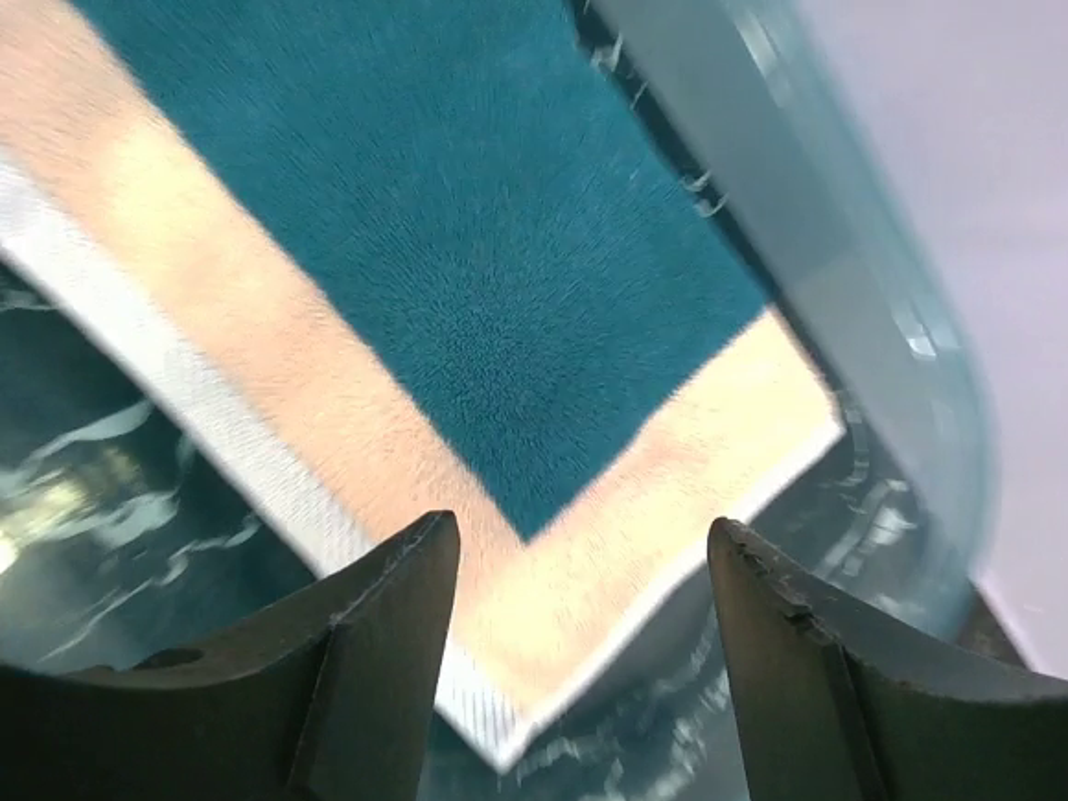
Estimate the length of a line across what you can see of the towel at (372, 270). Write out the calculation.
True size ≈ 17.5 cm
Endpoints: (196, 439), (590, 63)
Size in pixels = √((590 − 196)² + (439 − 63)²) = 545 px
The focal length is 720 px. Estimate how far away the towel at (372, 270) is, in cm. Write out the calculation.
Depth = focal length × true size ÷ size in pixels = 720 × 17.5 ÷ 545 = 23.1 cm
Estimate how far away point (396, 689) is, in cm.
10.8
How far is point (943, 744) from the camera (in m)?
0.052
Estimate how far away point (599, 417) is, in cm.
24.1
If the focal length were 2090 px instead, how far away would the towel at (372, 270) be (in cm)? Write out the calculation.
Depth = focal length × true size ÷ size in pixels = 2090 × 17.5 ÷ 545 = 67.1 cm
